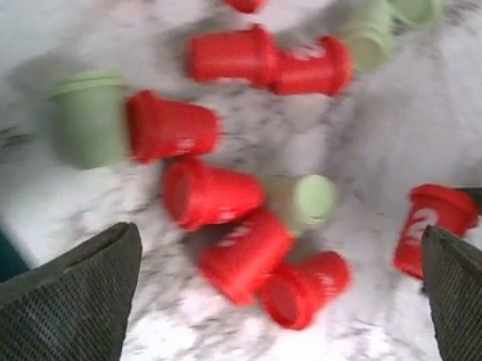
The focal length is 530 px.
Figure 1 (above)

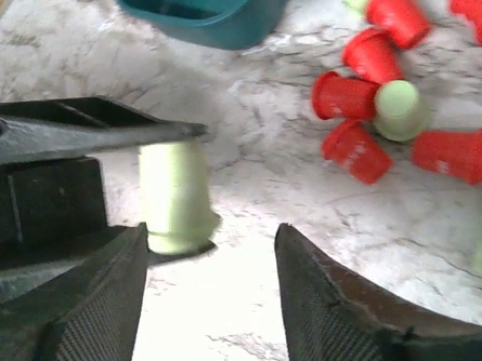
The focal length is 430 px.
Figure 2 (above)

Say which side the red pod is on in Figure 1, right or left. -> left
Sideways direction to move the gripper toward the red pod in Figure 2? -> right
